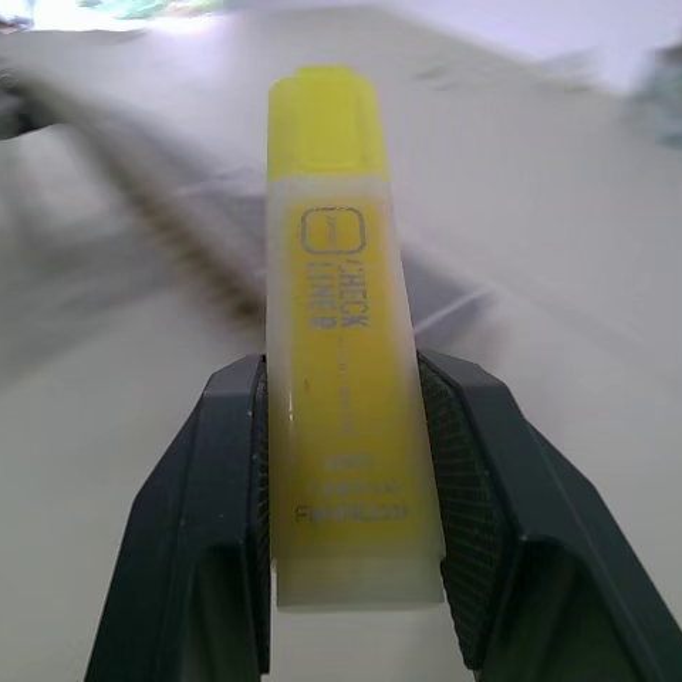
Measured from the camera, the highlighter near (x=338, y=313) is 0.090 meters away.
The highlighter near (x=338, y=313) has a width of 0.023 meters.
